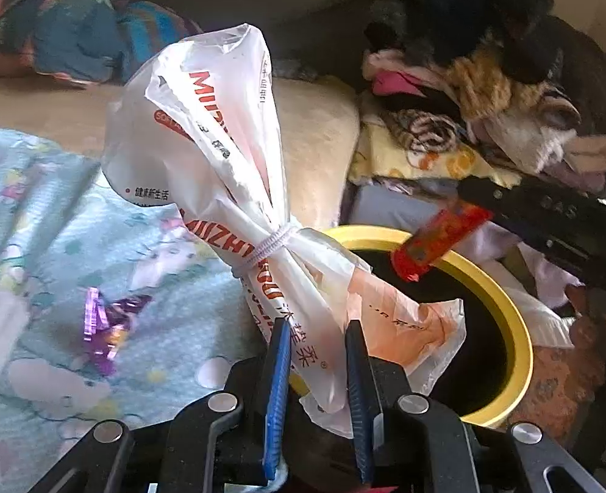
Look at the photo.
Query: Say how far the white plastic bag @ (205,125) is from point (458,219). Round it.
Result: ~0.19 meters.
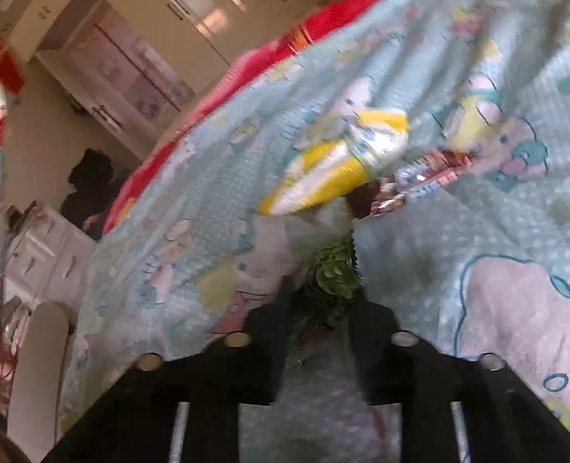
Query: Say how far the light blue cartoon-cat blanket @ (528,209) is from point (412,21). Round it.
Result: ~0.35 meters.
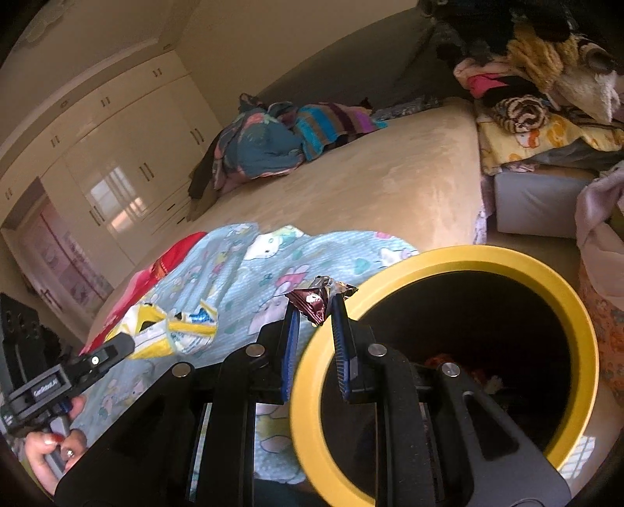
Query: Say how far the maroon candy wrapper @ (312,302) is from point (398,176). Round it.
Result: ~0.46 meters.
